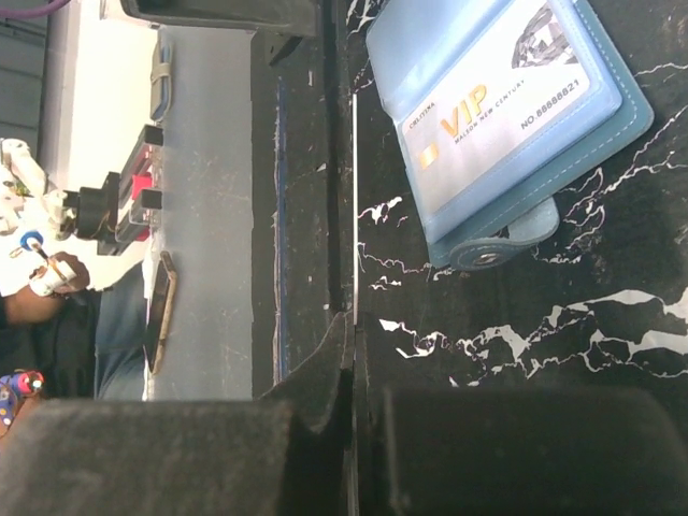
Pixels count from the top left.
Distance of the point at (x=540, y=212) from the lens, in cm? roughly 17.0 cm
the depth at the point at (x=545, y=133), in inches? roughly 6.4 in
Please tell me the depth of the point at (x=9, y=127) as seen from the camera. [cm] roughly 194.1 cm
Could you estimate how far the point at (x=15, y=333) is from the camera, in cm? roughly 106.7 cm
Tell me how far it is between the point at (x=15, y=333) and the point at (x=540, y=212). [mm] roughly 1223 mm
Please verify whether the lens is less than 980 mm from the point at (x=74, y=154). nope
